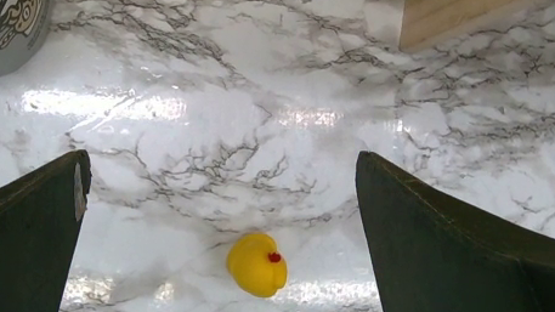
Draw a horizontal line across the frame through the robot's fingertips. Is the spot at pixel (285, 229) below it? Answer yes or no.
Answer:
Yes.
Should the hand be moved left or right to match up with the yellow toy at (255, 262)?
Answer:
Right, no doubt.
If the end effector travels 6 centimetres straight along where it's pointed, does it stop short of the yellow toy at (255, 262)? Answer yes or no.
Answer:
No.
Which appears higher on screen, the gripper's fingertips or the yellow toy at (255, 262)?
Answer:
In the image, the gripper's fingertips appear higher than the yellow toy at (255, 262).
